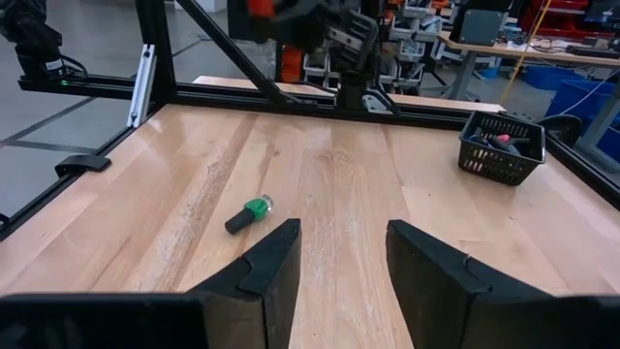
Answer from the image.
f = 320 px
In this picture, how far from the camera is point (331, 120)? Give it in inches.
Answer:
Approximately 23.6 inches.
How far is point (263, 103) from me, looking through this camera? Give it in inches.
Answer:
Approximately 23.7 inches.
Depth estimate for point (104, 163), please. Give it in inches.
Answer:
Approximately 16.2 inches.
